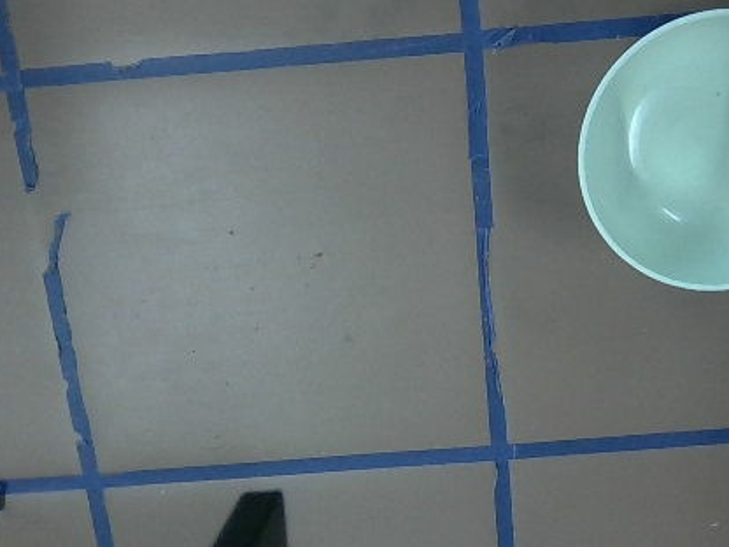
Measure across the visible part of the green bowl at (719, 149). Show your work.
Real size: about 13.5 cm
Opposite edges: (721, 11), (721, 290)
Apparent size = 290 - 11 = 279 px
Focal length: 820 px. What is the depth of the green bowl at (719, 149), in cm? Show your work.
Depth = focal length * real size / apparent size = 820 * 13.5 / 279 = 39.7 cm
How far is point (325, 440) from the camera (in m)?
0.49
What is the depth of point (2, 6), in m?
0.43
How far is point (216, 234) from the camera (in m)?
0.46
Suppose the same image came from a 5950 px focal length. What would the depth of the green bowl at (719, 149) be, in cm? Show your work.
Depth = focal length * real size / apparent size = 5950 * 13.5 / 279 = 287.9 cm
